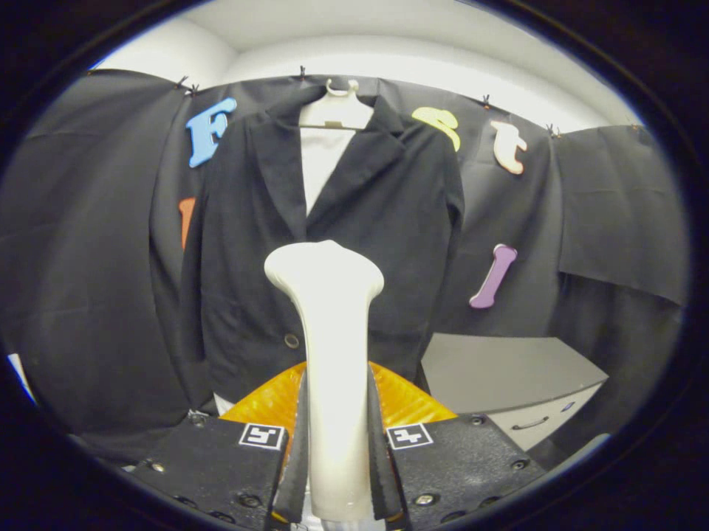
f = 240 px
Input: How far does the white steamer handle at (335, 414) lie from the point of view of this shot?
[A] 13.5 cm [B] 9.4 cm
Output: [B] 9.4 cm
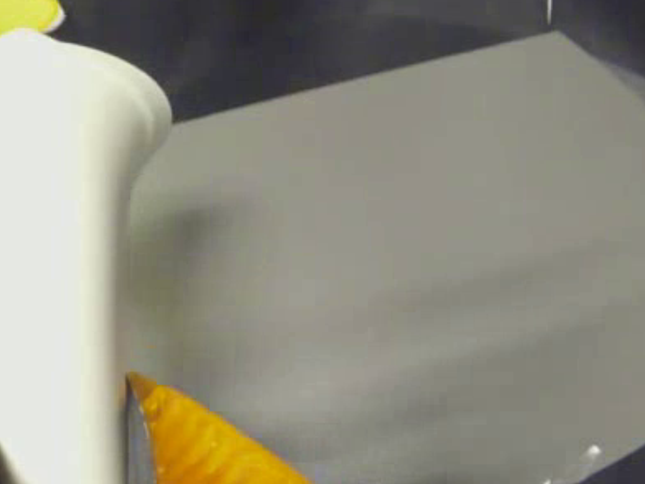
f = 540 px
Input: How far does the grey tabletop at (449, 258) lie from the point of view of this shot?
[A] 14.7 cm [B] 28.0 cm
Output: [B] 28.0 cm
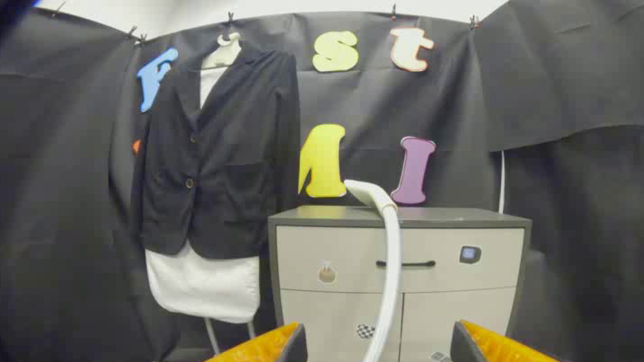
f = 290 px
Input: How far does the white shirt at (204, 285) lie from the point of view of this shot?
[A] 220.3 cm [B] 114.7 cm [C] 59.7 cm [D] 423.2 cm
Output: [C] 59.7 cm
